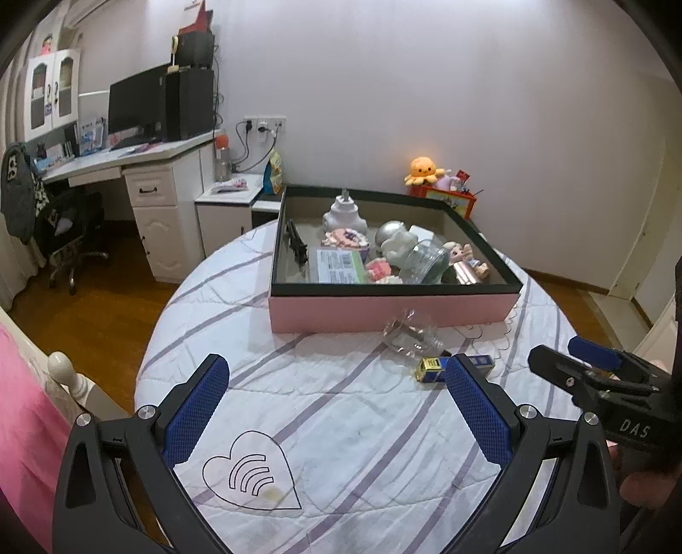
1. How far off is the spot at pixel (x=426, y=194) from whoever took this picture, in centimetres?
approx. 122 centimetres
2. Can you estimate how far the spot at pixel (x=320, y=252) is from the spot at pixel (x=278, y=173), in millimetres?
approx. 1151 millimetres
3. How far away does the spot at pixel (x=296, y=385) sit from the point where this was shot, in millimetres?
approx. 199 millimetres
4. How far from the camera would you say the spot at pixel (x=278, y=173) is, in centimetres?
approx. 127 centimetres
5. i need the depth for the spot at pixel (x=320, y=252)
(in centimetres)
approx. 29 centimetres
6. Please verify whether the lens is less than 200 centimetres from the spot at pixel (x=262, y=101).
yes
